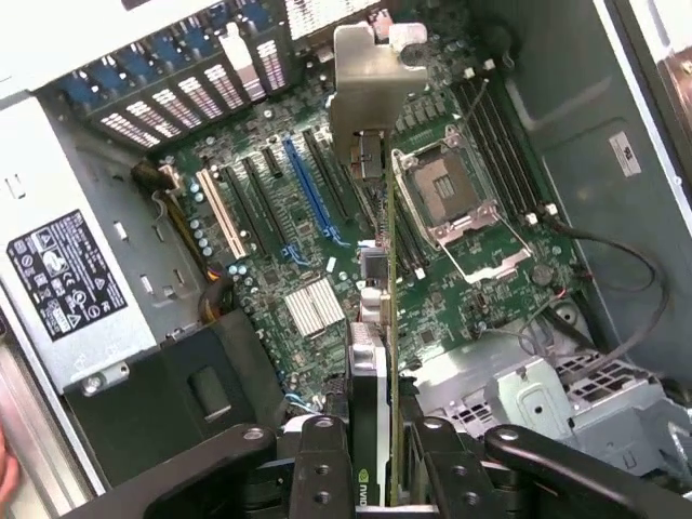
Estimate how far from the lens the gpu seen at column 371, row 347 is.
Around 13.7 centimetres

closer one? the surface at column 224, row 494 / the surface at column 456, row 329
The surface at column 224, row 494

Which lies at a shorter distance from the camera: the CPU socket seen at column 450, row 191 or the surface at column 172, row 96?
The surface at column 172, row 96

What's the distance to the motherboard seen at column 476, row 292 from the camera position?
Around 40.5 centimetres

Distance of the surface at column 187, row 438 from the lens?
Around 25.7 centimetres

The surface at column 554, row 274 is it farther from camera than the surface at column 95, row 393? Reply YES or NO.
YES

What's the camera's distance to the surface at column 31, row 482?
Around 41.5 centimetres

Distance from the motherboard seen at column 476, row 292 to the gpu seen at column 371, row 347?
Around 29.2 centimetres

